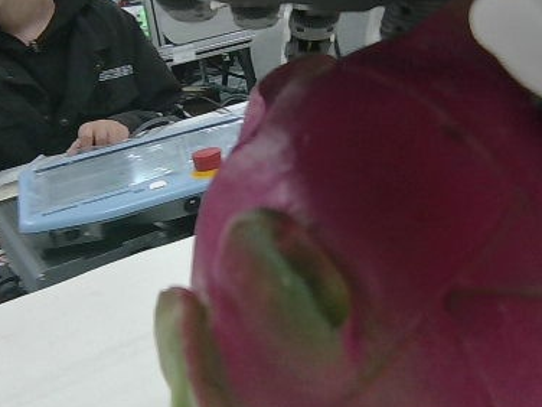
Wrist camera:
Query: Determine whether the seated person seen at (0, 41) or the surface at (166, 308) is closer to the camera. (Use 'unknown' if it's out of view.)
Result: the surface at (166, 308)
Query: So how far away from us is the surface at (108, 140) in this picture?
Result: approximately 91.5 cm
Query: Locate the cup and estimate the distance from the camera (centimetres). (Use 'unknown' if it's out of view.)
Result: unknown
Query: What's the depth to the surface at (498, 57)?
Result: approximately 8.7 cm
